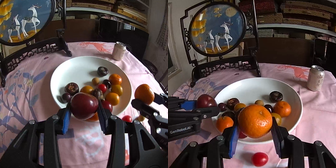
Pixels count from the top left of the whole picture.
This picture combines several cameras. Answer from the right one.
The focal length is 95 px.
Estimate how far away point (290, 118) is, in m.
0.222
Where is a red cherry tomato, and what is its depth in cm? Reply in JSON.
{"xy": [259, 159], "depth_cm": 14.4}
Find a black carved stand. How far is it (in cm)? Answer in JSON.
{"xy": [217, 29], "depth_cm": 35.0}
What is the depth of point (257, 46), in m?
0.423
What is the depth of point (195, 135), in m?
0.210
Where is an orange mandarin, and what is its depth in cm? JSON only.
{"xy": [255, 123], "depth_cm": 9.6}
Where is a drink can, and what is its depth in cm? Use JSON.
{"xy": [315, 78], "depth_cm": 29.4}
